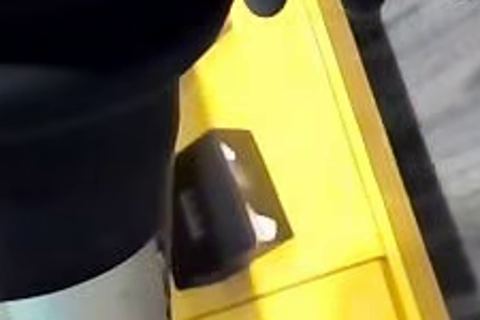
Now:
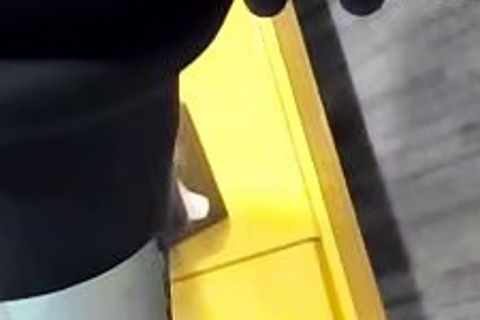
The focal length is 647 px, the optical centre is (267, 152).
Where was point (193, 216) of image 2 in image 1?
[261, 238]
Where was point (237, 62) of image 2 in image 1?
[299, 88]
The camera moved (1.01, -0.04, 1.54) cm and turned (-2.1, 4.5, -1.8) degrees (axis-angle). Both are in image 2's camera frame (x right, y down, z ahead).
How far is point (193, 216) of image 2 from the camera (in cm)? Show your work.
Match in image 1: (261, 238)
Lens distortion: small
Without the rotation = (261, 238) rotated by (2.1, -4.5, 1.8) degrees = (208, 213)
Disparity in x = 208 - 193 = 15 px
Pixels from centre = 208 - 267 = -59 px
Depth = (focal length × move right - pixels from centre × move ahead) / disparity = (647 × 1.01 - (-59) × 1.54) / 15 = (653.47 - (-90.86)) / 15 = 744.33 / 15 = 49.6 cm
